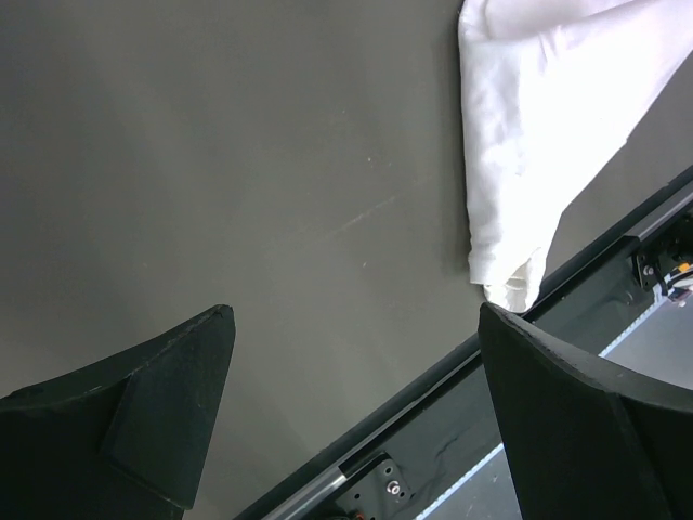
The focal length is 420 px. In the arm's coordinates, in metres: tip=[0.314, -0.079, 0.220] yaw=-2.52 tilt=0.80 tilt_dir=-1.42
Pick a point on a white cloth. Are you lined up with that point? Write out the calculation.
White cloth: at (561, 75)
Spot straight below the gripper: (246, 244)
Offset right in the picture: about 0.255 m
Offset up in the picture: about 0.137 m
Picture right, in the arm's axes = (cos(yaw), sin(yaw)) = (cos(-2.52), sin(-2.52)) = (-0.813, -0.582)
Picture up, in the arm's axes = (-sin(yaw), cos(yaw)) = (0.582, -0.813)
Move = offset right * picture right + offset up * picture up = 0.255 * (-0.813, -0.582) + 0.137 * (0.582, -0.813) = (-0.128, -0.260) m
Goal = tip + move = (0.314, -0.079) + (-0.128, -0.260) = (0.186, -0.339) m
Length of the move = sqrt((-0.128)^2 + (-0.260)^2) = 0.290 m
Lined up (within 0.02 m)? 0.290 >= 0.02, so no
